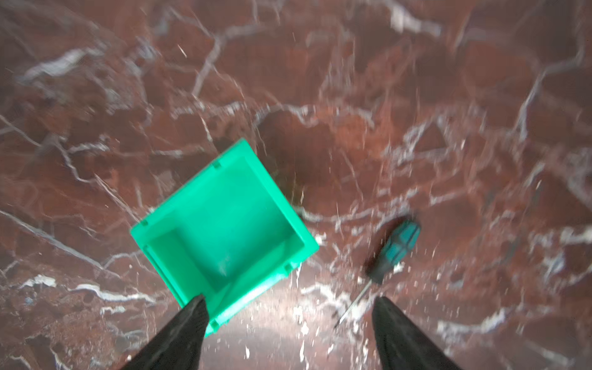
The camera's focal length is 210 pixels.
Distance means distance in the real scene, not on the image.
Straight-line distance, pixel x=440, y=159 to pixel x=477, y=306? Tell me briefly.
Roughly 18.0 cm in a straight line.

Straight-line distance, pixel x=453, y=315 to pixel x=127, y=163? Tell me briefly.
Roughly 46.6 cm in a straight line.

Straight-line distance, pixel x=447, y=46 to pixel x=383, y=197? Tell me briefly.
Roughly 19.1 cm in a straight line.

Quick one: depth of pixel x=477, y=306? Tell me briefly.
I'd estimate 27.7 cm.

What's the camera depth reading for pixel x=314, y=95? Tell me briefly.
Somewhere near 27.2 cm.

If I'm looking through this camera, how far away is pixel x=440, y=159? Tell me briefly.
Estimated at 27.2 cm.

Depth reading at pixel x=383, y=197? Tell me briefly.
It's roughly 27.4 cm from the lens.

